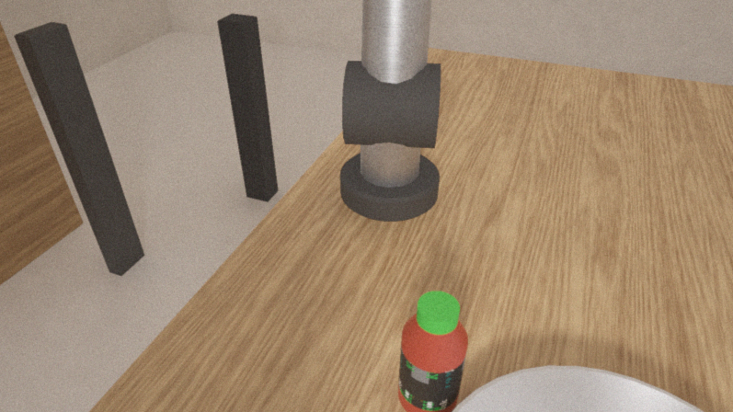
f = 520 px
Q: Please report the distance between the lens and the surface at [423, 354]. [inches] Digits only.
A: 14.5
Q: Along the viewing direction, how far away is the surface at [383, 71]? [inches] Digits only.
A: 21.5
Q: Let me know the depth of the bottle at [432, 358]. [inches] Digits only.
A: 14.5
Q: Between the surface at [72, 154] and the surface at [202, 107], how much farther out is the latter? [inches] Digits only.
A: 51.8
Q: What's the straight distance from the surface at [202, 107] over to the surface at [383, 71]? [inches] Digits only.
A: 94.5
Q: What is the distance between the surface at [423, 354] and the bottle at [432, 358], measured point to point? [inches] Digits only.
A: 0.3
